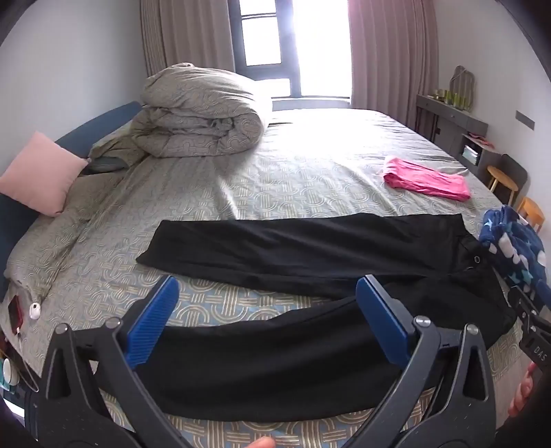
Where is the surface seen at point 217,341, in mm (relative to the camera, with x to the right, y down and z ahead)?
(-75, 186, 280)

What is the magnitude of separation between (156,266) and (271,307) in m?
0.268

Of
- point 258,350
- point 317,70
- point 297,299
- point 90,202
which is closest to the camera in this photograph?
point 258,350

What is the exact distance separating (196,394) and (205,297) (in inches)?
7.27

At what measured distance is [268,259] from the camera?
16.22 inches

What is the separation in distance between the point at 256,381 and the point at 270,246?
0.271 metres

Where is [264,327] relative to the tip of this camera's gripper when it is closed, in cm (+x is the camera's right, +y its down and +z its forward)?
(-0.2, 12.8, 16.2)

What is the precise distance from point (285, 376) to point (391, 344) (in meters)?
0.228

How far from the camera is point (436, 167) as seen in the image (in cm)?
62.2

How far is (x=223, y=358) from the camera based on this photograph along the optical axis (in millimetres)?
260

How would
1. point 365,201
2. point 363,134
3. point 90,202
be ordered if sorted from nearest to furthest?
1. point 365,201
2. point 90,202
3. point 363,134

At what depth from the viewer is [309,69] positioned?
1.933 meters

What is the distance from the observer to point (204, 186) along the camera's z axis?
652 millimetres

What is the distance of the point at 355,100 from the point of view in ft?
6.438

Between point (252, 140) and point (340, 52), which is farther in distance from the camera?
point (340, 52)

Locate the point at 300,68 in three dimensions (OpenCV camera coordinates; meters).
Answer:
(0.384, -1.719, 1.920)

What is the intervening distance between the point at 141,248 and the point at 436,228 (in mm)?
727

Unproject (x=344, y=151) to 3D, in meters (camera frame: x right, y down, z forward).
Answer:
(0.312, -0.275, 0.766)

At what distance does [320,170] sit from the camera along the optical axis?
2.170 ft

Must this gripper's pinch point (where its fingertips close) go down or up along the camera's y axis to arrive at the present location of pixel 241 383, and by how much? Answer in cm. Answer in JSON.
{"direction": "down", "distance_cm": 19.0}

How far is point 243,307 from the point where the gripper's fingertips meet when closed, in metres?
0.247

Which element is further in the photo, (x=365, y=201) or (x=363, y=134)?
(x=363, y=134)

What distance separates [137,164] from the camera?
2.874 ft

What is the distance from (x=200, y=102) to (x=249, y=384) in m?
0.893

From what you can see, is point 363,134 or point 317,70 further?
point 317,70

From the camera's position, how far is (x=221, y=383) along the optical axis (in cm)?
22.7

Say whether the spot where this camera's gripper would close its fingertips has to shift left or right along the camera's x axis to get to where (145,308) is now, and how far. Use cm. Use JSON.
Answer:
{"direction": "left", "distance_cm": 5.5}
